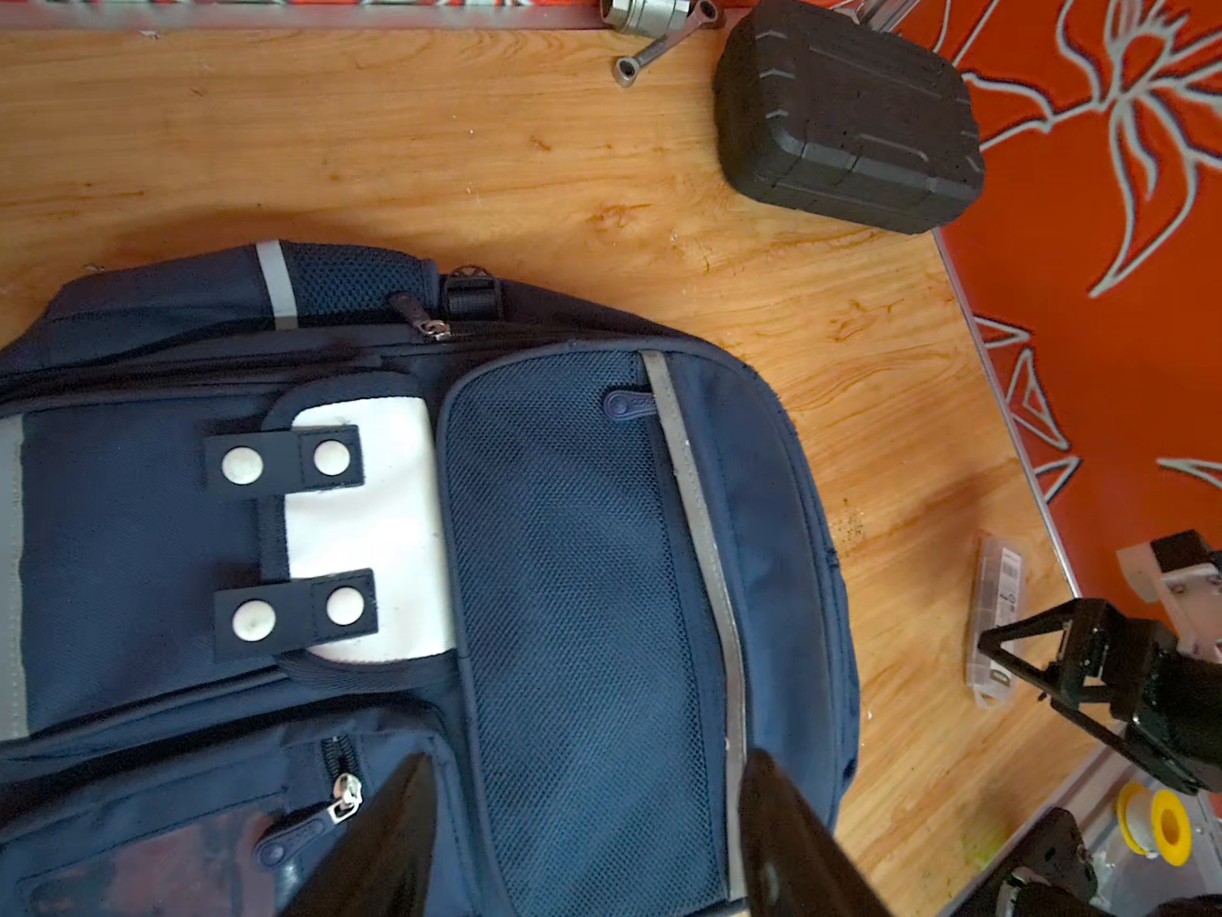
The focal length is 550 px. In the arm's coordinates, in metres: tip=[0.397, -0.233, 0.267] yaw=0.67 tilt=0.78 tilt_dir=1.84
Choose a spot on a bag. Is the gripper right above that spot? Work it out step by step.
Bag: at (288, 535)
Where the gripper would land: (446, 679)
Offset right in the picture ≈ -0.068 m
Offset up in the picture ≈ 0.058 m
Picture right, in the arm's axes = (cos(yaw), sin(yaw)) = (cos(0.67), sin(0.67)) = (0.784, 0.621)
Picture up, in the arm's axes = (-sin(yaw), cos(yaw)) = (-0.621, 0.784)
Move = offset right · picture right + offset up · picture up = -0.068 · (0.784, 0.621) + 0.058 · (-0.621, 0.784) = (-0.089, 0.003) m
New position = tip + move = (0.397, -0.233) + (-0.089, 0.003) = (0.308, -0.230) m
Length of the move = √((-0.089)² + 0.003²) = 0.089 m
Lined up (within 0.02 m)? 0.089 ≥ 0.02, so no
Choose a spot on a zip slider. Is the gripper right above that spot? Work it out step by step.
Zip slider: at (434, 329)
Where the gripper would land: (446, 679)
Offset right in the picture ≈ -0.013 m
Offset up in the picture ≈ 0.156 m
Picture right, in the arm's axes = (cos(yaw), sin(yaw)) = (cos(0.67), sin(0.67)) = (0.784, 0.621)
Picture up, in the arm's axes = (-sin(yaw), cos(yaw)) = (-0.621, 0.784)
Move = offset right · picture right + offset up · picture up = -0.013 · (0.784, 0.621) + 0.156 · (-0.621, 0.784) = (-0.107, 0.114) m
New position = tip + move = (0.397, -0.233) + (-0.107, 0.114) = (0.290, -0.119) m
Length of the move = √((-0.107)² + 0.114²) = 0.156 m
Lined up (within 0.02 m)? 0.156 ≥ 0.02, so no
